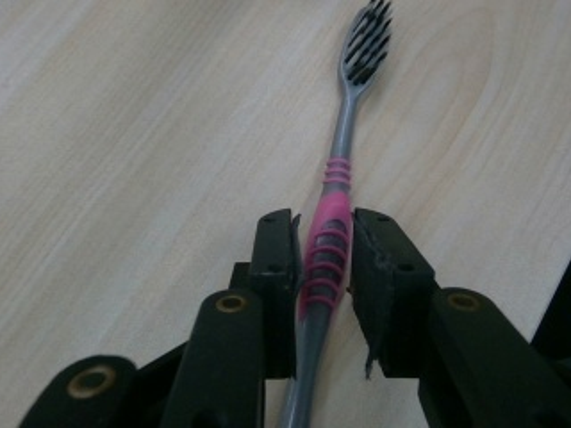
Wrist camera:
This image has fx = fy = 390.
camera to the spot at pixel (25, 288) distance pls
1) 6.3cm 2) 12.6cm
2) 12.6cm

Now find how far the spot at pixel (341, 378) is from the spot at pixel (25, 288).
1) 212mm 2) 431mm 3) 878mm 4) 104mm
4) 104mm

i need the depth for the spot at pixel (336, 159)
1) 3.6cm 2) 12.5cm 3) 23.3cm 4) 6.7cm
2) 12.5cm

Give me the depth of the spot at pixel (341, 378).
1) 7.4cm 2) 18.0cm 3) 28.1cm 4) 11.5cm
4) 11.5cm

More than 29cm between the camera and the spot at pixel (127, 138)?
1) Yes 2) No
2) No

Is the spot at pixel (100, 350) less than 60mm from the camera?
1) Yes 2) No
2) No

